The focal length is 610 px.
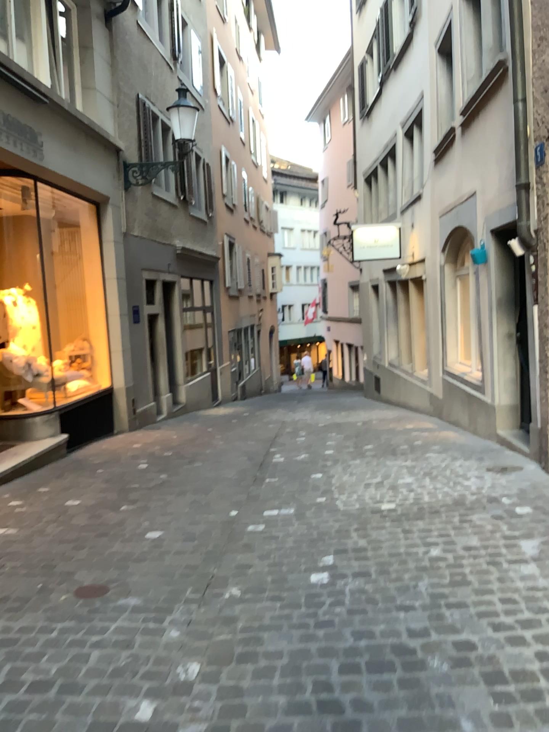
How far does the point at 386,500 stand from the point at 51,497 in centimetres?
265

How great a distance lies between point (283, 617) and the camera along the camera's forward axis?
275 centimetres

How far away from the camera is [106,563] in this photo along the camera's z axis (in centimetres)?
348

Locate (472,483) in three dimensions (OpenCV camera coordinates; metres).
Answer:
(1.50, 0.95, 4.62)

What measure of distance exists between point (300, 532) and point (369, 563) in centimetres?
71

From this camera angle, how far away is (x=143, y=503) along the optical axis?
472cm

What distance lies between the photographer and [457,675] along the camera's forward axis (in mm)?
2229

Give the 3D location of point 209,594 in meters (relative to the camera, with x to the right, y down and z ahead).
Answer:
(-0.32, 1.18, 3.04)

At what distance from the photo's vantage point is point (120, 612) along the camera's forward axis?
113 inches

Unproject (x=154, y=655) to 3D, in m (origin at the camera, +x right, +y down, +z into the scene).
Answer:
(-0.48, 1.21, 2.49)

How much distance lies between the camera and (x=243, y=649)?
2500 mm

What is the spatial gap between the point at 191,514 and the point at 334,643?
2097mm

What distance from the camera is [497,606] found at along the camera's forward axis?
2.71 meters

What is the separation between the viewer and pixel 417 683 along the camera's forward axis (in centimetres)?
219

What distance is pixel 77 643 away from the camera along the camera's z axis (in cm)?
258
